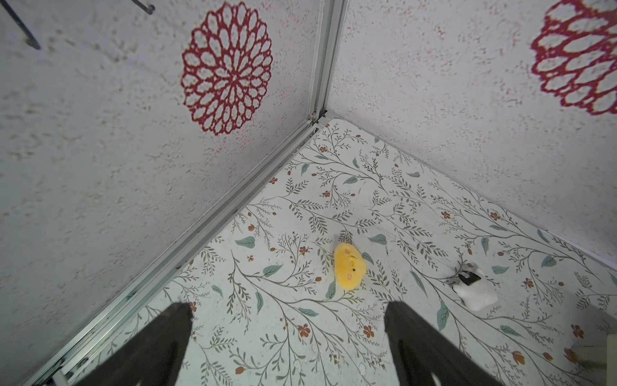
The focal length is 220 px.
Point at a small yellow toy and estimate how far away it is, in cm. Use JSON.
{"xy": [350, 264], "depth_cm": 31.8}
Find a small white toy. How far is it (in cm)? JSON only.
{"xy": [476, 291], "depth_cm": 30.8}
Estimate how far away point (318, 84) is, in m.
0.521
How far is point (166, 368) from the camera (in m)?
0.079
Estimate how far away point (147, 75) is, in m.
0.229
